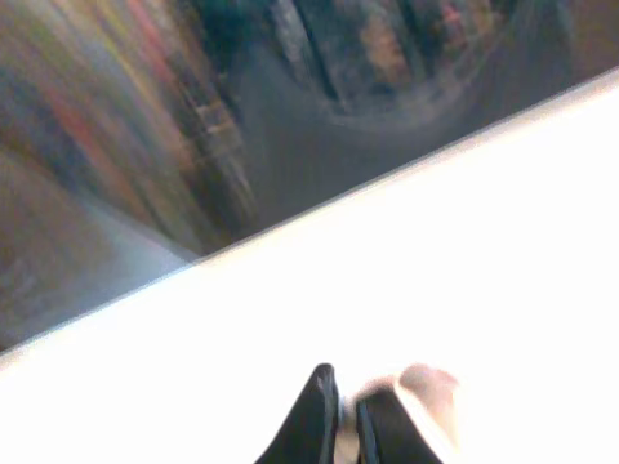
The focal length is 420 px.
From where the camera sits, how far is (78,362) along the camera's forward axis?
1.437 feet

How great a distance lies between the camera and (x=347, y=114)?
412 mm

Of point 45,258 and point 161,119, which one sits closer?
point 161,119

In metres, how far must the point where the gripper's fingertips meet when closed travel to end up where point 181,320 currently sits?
0.36

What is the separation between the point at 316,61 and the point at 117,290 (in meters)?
0.31

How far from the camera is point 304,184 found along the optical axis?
0.44 meters

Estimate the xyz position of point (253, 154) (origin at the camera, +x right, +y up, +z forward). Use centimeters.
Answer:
(-5.4, 7.6, 41.6)

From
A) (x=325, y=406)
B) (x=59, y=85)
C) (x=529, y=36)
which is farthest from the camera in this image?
(x=529, y=36)

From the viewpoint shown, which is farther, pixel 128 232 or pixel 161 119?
pixel 128 232

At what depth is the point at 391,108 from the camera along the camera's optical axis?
0.42 metres

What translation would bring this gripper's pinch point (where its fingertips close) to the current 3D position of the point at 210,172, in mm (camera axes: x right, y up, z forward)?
(-103, 92, 323)

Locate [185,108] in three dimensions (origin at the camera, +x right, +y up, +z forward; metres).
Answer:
(-0.112, 0.112, 0.392)

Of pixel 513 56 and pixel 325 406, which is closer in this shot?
pixel 325 406

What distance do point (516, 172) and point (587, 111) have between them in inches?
4.13

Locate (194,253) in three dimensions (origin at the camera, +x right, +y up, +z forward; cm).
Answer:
(-11.9, -2.2, 44.9)

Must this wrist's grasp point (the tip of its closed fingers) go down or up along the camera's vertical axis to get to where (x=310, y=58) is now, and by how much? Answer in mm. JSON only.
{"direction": "up", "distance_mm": 194}

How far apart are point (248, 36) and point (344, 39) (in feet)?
0.29

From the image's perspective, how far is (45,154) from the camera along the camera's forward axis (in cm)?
39.1

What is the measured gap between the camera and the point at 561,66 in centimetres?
42.2

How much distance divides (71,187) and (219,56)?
18.3cm

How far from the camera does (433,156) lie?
1.437 ft

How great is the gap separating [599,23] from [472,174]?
211 mm

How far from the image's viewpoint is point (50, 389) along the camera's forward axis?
431 mm

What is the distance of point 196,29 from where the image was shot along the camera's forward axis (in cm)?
36.9

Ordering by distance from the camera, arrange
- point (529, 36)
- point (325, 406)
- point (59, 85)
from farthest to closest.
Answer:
point (529, 36)
point (59, 85)
point (325, 406)

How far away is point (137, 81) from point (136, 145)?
56mm

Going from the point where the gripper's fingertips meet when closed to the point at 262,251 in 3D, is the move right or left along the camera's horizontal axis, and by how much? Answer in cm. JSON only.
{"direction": "left", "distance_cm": 5.6}
